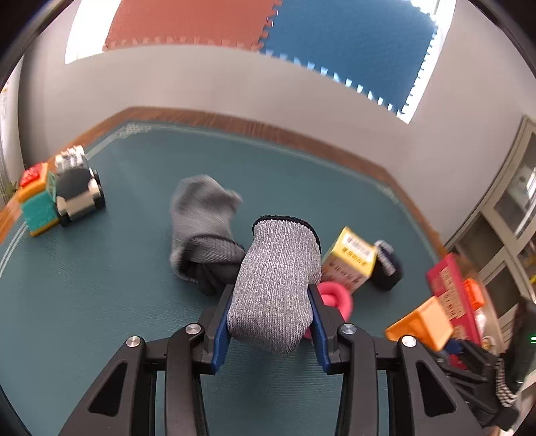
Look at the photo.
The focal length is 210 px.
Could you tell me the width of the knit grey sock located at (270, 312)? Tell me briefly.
The knit grey sock located at (270, 312): about 3.8 cm.

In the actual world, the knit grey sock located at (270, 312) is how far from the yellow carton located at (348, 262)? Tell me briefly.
~11.4 cm

